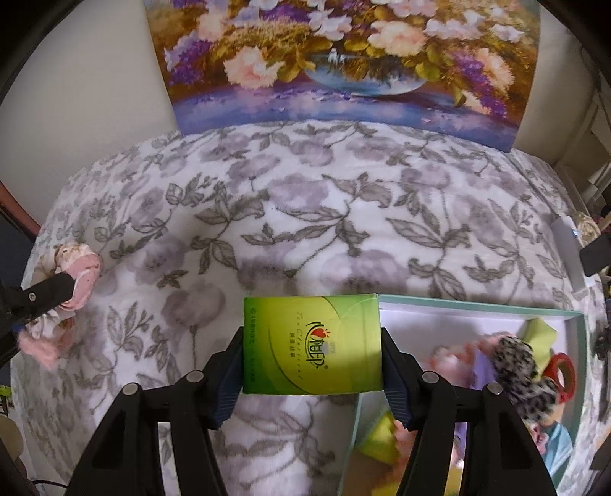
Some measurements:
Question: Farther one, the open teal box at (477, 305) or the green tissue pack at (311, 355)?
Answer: the open teal box

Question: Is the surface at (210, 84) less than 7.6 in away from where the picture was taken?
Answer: no

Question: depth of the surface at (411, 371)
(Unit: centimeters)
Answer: 8.0 cm

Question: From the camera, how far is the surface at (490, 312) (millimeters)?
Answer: 157 mm

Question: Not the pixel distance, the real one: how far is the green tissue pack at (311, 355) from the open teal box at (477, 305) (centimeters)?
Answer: 14.5 cm

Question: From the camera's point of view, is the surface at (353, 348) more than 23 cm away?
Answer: no

